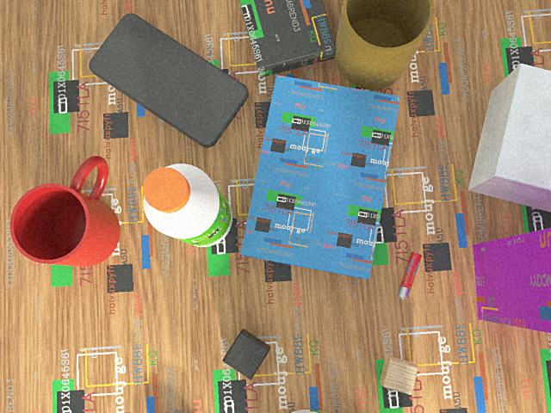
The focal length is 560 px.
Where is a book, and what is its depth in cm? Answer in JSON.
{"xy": [321, 177], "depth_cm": 52.0}
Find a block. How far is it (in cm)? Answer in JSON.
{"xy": [399, 374], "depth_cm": 49.2}
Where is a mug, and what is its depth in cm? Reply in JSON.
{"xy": [63, 221], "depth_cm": 54.1}
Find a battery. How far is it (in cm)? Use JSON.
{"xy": [409, 275], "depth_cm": 51.8}
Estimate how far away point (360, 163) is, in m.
0.521
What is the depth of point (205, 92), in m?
0.550
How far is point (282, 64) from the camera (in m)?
0.541
